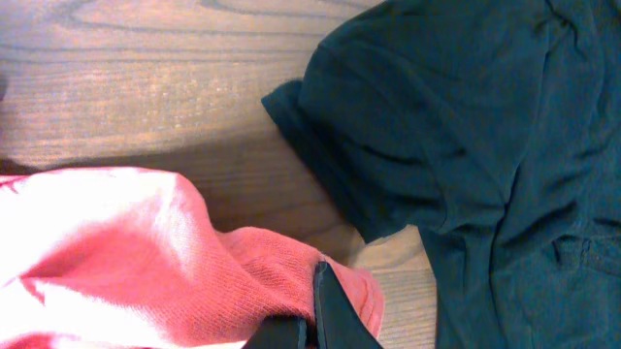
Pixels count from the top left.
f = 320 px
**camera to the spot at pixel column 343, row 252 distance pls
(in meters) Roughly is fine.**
0.26 meters

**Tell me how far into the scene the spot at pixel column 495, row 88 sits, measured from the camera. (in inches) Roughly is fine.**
11 inches

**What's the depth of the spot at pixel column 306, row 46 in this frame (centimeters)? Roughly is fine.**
29 centimeters

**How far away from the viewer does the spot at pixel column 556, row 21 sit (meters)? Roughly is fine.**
0.29 meters

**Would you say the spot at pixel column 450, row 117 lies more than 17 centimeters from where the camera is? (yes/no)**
Yes

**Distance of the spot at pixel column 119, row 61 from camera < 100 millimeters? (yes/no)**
No

